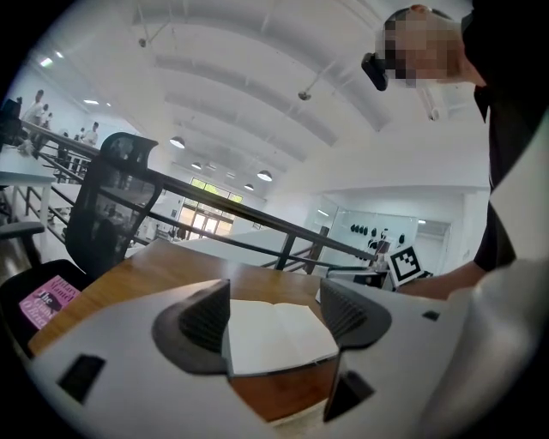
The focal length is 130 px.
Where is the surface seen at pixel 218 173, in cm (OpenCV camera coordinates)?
(-288.1, -223.8, 606.5)

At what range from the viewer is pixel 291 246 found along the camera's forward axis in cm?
94.1

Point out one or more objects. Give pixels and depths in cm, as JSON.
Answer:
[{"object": "notebook", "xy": [279, 335], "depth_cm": 24.9}]

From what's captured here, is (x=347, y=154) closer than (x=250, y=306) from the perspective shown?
No

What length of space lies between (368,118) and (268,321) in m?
3.415

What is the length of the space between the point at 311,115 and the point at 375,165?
2.015 metres

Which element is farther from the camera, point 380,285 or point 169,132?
point 169,132

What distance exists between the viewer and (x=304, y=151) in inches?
173.37

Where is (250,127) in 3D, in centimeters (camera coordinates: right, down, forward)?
(-86.7, -311.1, 388.2)

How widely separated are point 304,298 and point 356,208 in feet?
15.747

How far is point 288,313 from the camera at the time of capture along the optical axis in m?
0.352

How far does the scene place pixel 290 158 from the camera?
16.062 ft

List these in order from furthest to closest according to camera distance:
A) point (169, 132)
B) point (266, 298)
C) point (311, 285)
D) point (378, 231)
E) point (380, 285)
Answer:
point (169, 132) → point (378, 231) → point (311, 285) → point (266, 298) → point (380, 285)

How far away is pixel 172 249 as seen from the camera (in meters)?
0.460

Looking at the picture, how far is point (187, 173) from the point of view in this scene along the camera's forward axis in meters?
5.806

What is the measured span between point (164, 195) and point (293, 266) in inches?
310.97

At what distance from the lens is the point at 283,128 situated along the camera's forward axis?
11.646 ft

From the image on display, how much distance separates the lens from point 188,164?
18.335ft
